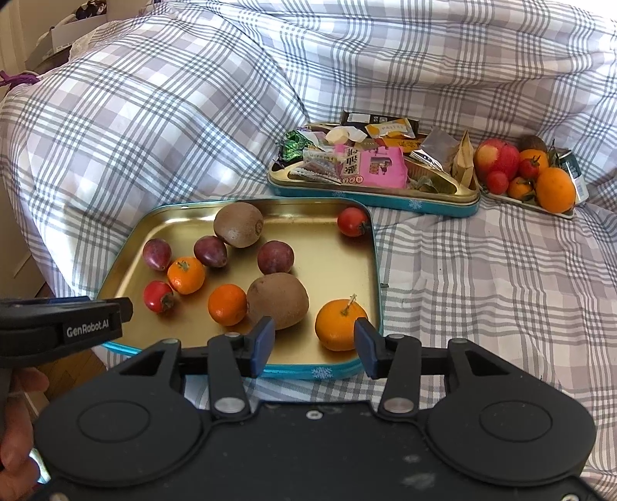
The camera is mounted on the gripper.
Give a pixel on the small white tray, and its distance along the optical axis in inches. [537, 208], 13.1 in
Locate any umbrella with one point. I can't see the umbrella here.
Where in the image do you see an apple, and how far from the camera (in inches)? [498, 156], 13.3 in
